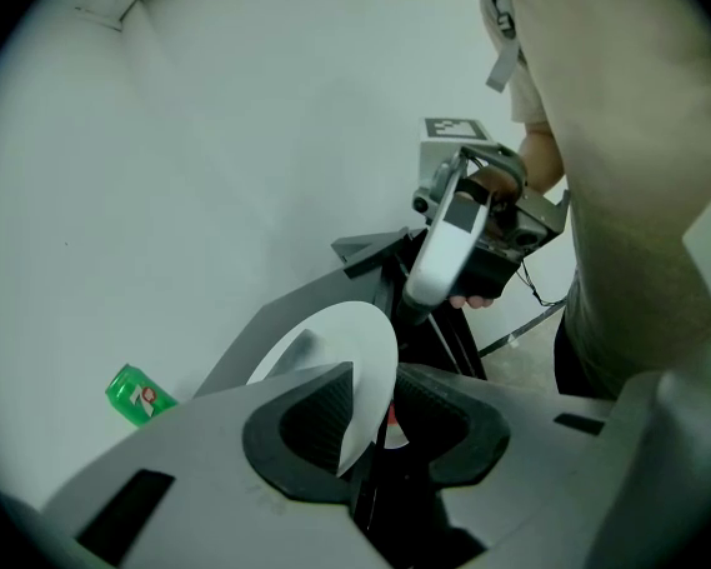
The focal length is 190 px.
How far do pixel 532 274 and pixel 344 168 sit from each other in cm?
96.1

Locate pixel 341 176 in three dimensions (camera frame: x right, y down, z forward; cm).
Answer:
(-4.7, -33.8, 54.3)

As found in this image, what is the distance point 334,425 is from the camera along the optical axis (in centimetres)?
8.0

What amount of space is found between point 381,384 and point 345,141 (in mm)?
647

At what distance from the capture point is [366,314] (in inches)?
4.92

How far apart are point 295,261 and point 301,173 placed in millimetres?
295

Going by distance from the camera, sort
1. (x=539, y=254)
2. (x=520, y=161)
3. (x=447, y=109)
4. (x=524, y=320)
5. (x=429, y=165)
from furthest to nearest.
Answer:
(x=524, y=320) → (x=539, y=254) → (x=447, y=109) → (x=429, y=165) → (x=520, y=161)

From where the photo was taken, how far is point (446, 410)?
0.060 metres

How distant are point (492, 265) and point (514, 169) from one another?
8.2cm

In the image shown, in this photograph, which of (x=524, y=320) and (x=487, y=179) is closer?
(x=487, y=179)

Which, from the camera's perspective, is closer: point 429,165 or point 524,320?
point 429,165

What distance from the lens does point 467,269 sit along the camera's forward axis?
14.7 centimetres

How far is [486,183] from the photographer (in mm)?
122

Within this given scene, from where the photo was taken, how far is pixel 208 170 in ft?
1.652

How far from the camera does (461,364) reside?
0.388m

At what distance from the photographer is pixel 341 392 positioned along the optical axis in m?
0.088

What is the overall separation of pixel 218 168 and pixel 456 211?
2.481ft

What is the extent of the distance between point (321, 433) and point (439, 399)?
52 mm

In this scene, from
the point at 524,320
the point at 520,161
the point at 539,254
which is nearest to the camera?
the point at 520,161

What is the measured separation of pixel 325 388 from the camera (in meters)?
0.077

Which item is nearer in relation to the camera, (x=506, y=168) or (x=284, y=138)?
(x=506, y=168)

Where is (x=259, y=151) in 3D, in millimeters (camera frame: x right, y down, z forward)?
(-320, -427, 503)

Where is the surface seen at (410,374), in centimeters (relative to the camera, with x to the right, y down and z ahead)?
(2.7, 4.5, 8.7)
